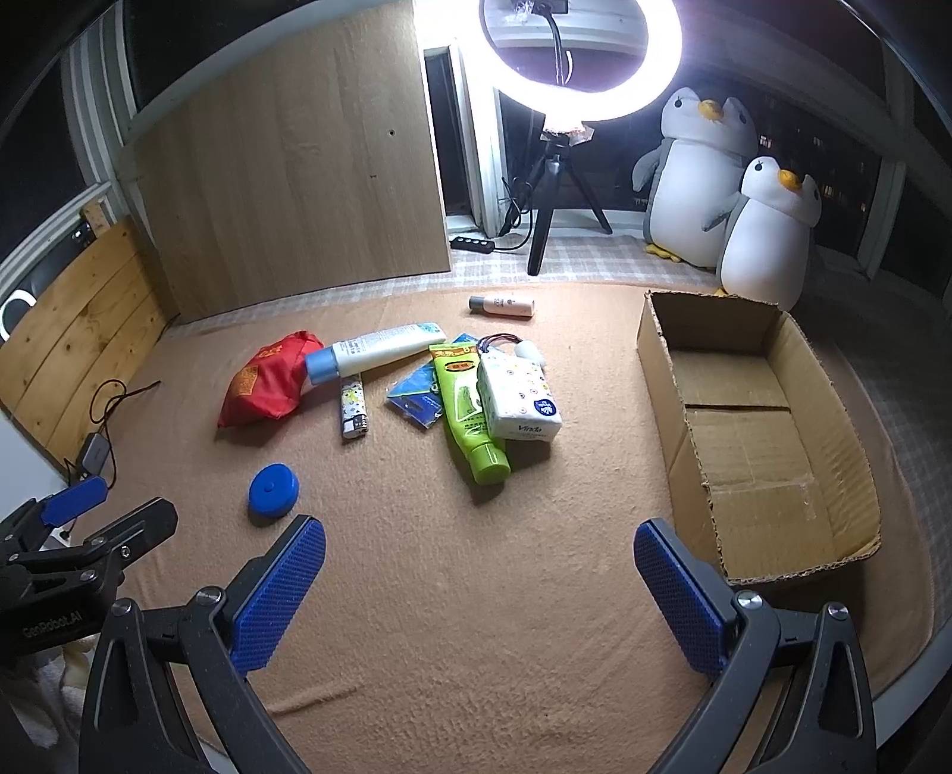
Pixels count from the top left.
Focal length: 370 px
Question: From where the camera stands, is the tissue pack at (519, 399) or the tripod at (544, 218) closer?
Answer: The tissue pack.

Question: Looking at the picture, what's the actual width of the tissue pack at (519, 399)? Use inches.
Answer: Around 2.2 inches.

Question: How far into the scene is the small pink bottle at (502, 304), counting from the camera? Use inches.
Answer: Around 15.4 inches.

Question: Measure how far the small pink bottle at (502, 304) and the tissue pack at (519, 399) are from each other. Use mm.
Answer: Around 160 millimetres.

